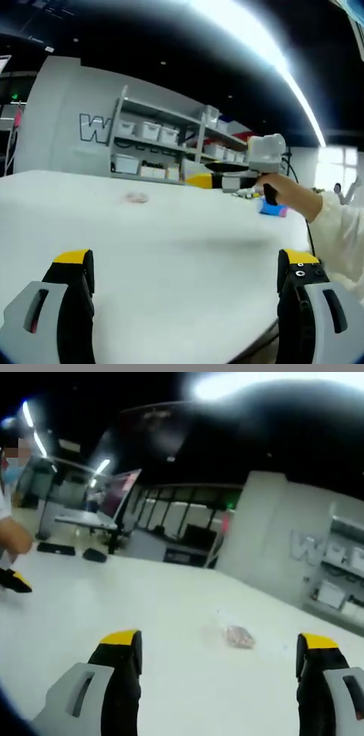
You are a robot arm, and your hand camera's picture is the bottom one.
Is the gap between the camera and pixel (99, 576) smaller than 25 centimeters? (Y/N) N
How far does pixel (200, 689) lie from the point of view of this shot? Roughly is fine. 17 centimeters
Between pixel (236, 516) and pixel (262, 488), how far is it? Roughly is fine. 79 centimeters
